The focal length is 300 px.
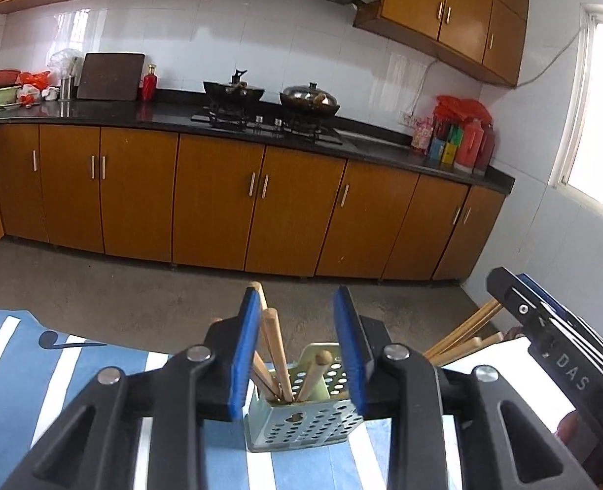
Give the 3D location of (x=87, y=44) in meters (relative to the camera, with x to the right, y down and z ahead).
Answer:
(-1.356, -1.226, 1.222)

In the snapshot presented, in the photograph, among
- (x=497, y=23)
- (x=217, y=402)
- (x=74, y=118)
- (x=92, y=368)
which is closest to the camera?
(x=217, y=402)

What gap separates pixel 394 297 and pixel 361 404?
180.9cm

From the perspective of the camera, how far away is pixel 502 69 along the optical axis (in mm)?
1417

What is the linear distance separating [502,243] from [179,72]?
2.306 m

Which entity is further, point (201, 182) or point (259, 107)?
point (259, 107)

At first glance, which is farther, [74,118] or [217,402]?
[74,118]

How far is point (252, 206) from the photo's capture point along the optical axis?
140.2cm

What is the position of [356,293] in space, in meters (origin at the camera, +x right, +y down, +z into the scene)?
(0.320, 0.284, 1.729)

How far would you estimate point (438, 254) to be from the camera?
1.786 m

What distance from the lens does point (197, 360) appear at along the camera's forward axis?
82 mm

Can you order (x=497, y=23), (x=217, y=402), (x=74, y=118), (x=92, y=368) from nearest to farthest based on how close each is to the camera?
(x=217, y=402) → (x=92, y=368) → (x=74, y=118) → (x=497, y=23)

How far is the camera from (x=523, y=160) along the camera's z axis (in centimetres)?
151.9

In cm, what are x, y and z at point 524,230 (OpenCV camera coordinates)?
(139.0, -6.0, 151.8)

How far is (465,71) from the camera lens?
5.602 feet

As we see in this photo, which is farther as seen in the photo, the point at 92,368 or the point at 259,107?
the point at 259,107

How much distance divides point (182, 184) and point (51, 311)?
88.2 cm

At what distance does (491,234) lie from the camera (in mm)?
1789

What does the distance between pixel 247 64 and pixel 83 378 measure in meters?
1.758

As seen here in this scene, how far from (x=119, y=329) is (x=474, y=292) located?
2.165 meters

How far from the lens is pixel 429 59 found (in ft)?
5.514

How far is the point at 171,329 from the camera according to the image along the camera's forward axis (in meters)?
1.197

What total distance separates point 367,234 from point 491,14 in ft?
5.481
